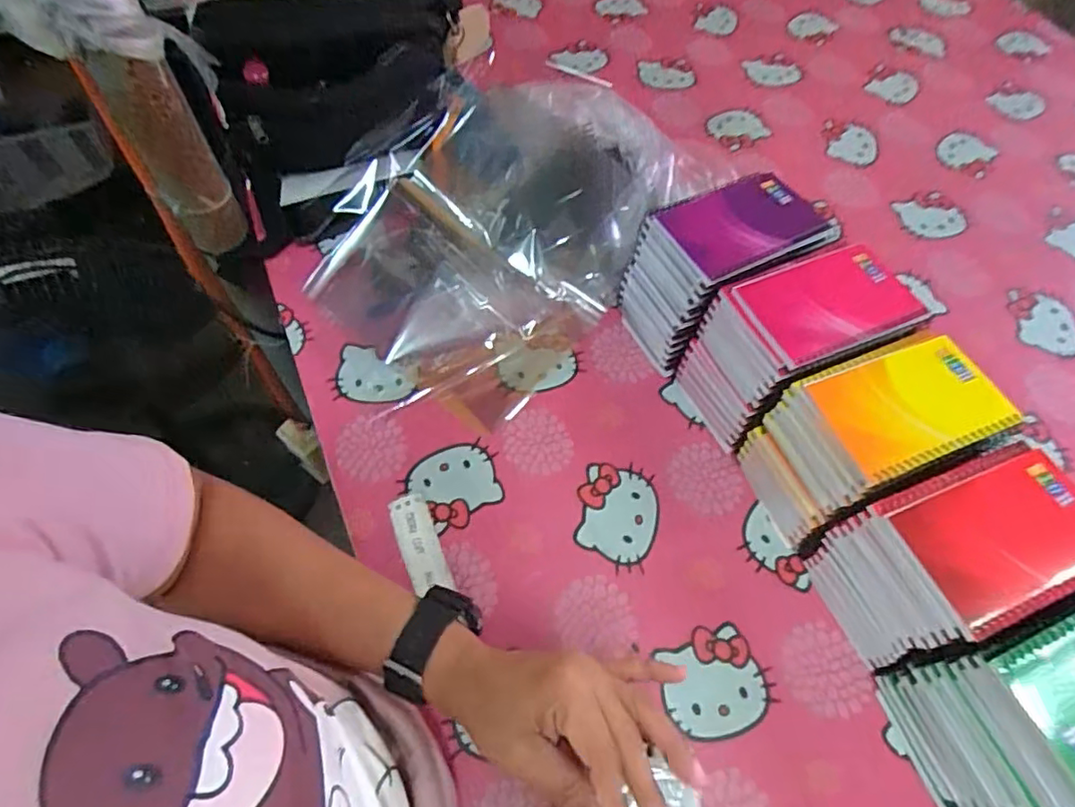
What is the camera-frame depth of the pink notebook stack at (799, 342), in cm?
52.2
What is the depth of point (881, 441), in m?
0.431
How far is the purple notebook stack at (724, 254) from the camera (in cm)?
56.2
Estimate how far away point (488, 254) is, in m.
0.590
